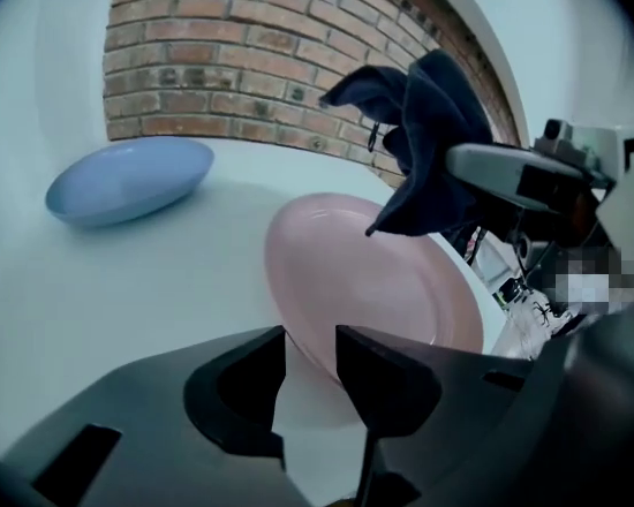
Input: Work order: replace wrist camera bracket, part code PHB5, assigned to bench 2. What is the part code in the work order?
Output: The part code in the work order is PHB5.
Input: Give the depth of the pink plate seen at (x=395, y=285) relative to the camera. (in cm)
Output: 19.7 cm.
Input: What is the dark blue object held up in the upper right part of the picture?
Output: It is a dark blue cloth held by a robot gripper.
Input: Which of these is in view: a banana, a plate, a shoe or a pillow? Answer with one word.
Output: Plate
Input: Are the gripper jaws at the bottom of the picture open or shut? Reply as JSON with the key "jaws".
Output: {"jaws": "open"}
